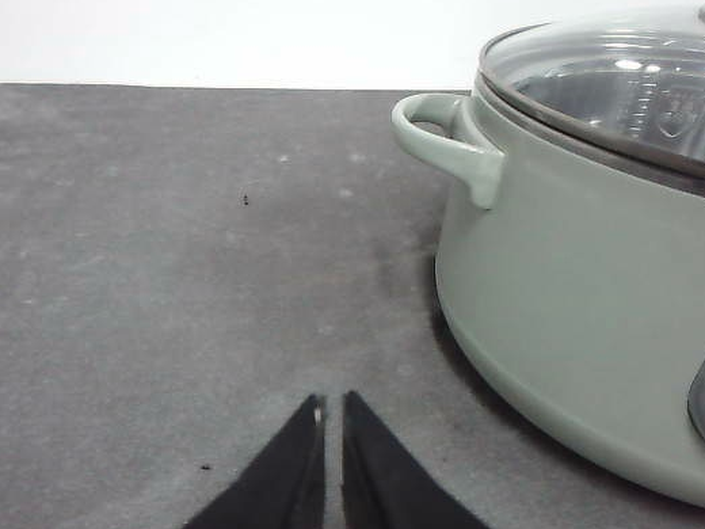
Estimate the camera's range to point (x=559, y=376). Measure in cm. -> 23.8
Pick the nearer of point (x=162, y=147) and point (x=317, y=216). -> point (x=317, y=216)
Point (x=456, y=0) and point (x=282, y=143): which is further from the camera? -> point (x=456, y=0)
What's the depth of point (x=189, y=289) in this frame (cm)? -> 36.5
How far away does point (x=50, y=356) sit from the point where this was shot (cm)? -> 31.0
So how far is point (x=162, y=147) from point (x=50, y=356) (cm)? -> 28.6
